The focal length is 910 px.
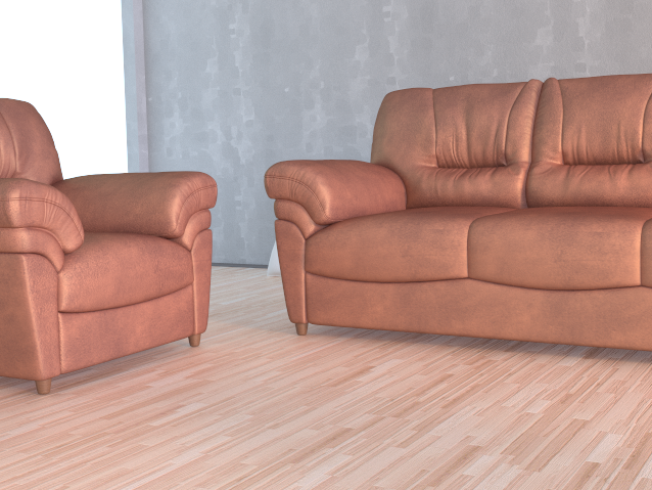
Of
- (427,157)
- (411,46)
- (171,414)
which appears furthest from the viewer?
(411,46)

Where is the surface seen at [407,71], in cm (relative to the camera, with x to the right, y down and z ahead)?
(45, -96, 495)

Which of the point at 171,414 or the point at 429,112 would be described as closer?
the point at 171,414

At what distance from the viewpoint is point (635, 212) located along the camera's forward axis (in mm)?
2999

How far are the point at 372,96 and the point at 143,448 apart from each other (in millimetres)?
3289

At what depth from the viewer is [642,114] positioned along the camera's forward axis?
3.37 meters

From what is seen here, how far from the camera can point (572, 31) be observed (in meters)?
4.47

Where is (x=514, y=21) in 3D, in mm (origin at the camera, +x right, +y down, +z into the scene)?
(973, -1149, 4616)

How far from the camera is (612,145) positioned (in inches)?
134

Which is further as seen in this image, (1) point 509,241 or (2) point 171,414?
(1) point 509,241

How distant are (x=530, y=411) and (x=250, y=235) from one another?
344 cm

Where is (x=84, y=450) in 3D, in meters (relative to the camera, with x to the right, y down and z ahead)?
(-0.56, 0.47, 2.13)

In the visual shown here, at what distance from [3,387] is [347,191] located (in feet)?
4.52

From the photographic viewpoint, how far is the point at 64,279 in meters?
2.66

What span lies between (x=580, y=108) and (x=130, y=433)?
2162 mm

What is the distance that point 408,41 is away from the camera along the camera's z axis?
4925 mm

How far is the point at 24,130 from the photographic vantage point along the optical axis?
11.0 ft

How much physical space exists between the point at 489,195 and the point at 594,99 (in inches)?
21.6

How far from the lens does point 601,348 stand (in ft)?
9.95

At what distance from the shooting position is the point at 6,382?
2.82 metres

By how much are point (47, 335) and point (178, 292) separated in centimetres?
60

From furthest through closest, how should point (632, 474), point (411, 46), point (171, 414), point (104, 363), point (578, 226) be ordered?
point (411, 46) → point (104, 363) → point (578, 226) → point (171, 414) → point (632, 474)

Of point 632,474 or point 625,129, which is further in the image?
point 625,129
